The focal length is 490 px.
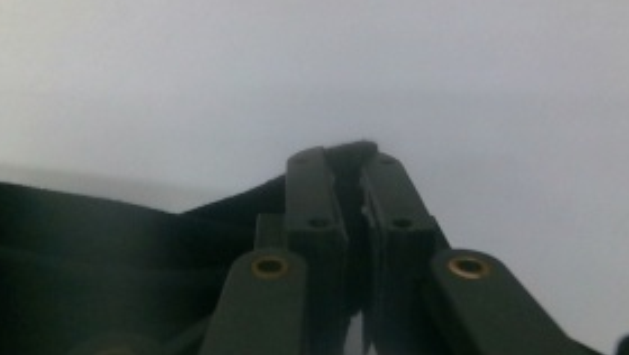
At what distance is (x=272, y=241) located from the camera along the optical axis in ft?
0.285

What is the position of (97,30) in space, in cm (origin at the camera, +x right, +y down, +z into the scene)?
(-10.3, -7.0, 22.4)

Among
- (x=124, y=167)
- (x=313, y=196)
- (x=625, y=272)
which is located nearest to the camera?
(x=313, y=196)

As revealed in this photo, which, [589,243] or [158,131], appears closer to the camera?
[589,243]

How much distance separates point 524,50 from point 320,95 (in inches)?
3.45

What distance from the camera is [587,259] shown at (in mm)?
151

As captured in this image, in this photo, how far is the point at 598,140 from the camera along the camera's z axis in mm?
176

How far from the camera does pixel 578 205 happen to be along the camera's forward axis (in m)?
0.162

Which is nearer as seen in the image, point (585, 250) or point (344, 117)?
point (585, 250)

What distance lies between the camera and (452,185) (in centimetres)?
16.8

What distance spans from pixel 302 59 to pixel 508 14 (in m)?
0.094

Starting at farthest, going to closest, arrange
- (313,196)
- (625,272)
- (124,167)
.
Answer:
(124,167) > (625,272) > (313,196)

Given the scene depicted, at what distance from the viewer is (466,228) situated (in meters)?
0.159

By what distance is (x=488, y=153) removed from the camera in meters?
0.175

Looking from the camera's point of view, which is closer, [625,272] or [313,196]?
[313,196]

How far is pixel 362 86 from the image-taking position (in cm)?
19.5

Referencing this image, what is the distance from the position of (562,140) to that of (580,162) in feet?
0.034

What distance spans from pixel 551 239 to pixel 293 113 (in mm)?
99

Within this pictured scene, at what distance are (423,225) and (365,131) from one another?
0.105m

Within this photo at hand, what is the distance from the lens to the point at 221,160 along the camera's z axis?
178 millimetres

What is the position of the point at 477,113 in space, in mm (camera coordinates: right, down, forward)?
(61, -24, 185)

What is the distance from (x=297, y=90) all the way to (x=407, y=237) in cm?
12.7

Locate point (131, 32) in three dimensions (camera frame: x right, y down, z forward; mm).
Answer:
(-85, -68, 221)
